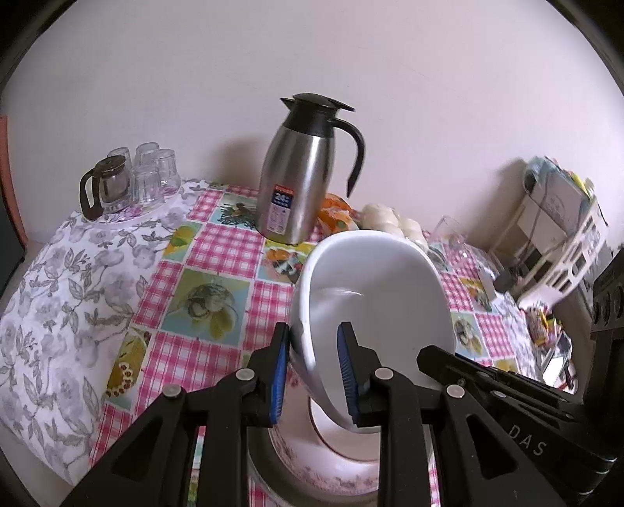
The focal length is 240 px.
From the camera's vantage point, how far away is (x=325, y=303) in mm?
165

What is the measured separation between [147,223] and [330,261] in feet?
1.432

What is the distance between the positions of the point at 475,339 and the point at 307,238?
0.428 m

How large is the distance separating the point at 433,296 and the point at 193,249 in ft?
1.244

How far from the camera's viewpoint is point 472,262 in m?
0.620

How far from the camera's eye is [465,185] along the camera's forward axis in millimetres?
584

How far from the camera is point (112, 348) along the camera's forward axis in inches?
8.94

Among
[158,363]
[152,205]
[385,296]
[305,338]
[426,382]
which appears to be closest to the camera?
[305,338]

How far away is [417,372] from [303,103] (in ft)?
1.227

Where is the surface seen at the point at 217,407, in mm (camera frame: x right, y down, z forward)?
(-29, 44, 62)

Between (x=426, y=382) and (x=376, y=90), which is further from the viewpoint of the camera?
(x=376, y=90)

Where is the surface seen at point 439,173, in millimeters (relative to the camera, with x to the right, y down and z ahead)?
(361, -266, 565)

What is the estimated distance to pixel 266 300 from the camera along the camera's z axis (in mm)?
360

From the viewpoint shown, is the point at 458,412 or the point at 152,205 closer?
the point at 458,412

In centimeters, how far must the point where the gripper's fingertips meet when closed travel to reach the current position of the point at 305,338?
3.4

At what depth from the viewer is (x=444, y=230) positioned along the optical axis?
1.618 feet

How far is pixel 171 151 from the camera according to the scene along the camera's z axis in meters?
0.441

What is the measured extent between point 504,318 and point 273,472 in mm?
652

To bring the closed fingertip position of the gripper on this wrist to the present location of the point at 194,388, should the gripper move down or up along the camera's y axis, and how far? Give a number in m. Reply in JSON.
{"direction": "down", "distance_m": 0.111}

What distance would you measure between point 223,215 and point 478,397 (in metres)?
0.504

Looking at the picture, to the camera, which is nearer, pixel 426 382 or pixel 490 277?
pixel 426 382

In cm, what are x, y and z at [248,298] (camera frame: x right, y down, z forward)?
(-9.5, 4.7, 35.3)

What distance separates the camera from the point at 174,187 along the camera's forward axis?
0.468 metres

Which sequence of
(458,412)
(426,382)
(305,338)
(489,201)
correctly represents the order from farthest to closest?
(489,201) > (426,382) > (305,338) > (458,412)

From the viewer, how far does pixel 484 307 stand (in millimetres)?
489

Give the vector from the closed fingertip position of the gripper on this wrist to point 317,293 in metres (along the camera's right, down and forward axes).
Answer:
(0.005, -0.018, 0.033)

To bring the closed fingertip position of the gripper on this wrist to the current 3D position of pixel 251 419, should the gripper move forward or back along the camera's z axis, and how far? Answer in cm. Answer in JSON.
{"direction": "back", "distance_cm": 6.4}
